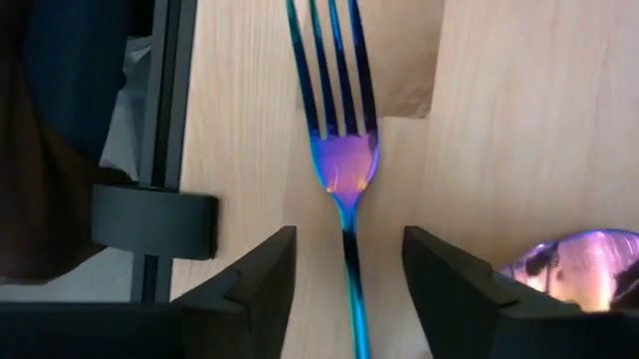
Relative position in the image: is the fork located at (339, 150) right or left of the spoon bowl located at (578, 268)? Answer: left
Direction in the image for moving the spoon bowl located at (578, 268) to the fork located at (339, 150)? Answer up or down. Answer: up
